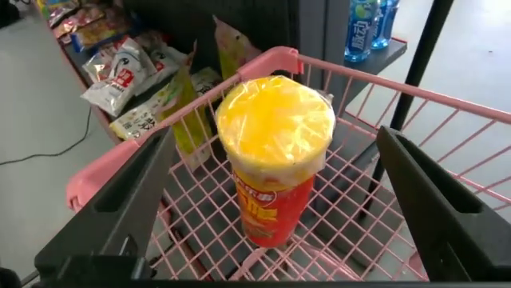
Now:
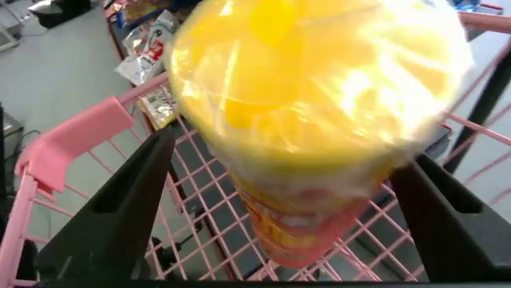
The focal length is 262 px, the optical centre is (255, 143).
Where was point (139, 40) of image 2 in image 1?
[102, 65]
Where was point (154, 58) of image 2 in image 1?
[123, 85]
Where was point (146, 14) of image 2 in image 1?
[105, 39]
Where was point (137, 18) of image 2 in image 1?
[96, 42]
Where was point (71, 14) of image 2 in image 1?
out of view
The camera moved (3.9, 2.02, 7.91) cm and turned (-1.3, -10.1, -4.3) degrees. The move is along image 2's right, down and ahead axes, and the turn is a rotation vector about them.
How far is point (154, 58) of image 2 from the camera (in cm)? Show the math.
Same point in image 1: (123, 85)
Lens distortion: small
With the camera's turn undone = (123, 85) rotated by (1.3, 10.1, 4.3) degrees = (181, 75)
Shift in x = 181 - 154 = 27 px
Pixels from centre = 181 - 255 = -74 px
Depth = (focal length × move right - pixels from centre × move ahead) / shift = (262 × 3.9 - (-74) × 7.91) / 27 = (1021.8 - (-585.34)) / 27 = 1607.14 / 27 = 59.5 cm
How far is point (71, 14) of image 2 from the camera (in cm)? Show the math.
Same point in image 1: out of view, so can't triangulate
Estimated depth ≈ 282.5 cm
